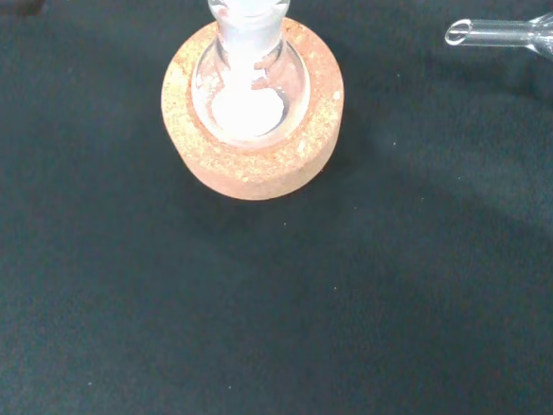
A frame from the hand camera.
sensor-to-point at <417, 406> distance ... 24 centimeters
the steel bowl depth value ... steel bowl not found
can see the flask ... true
